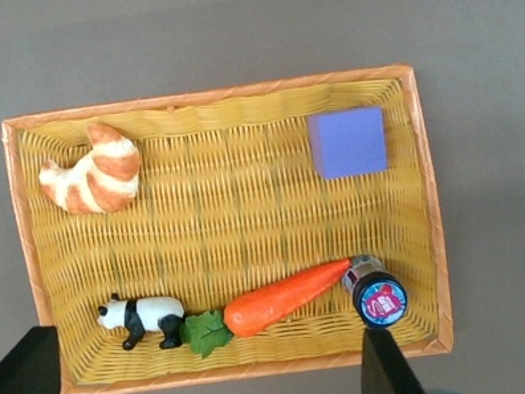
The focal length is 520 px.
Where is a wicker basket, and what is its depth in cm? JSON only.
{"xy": [231, 212], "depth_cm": 55.1}
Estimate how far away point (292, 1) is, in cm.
53.9
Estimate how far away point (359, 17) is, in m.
0.54
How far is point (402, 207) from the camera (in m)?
0.53
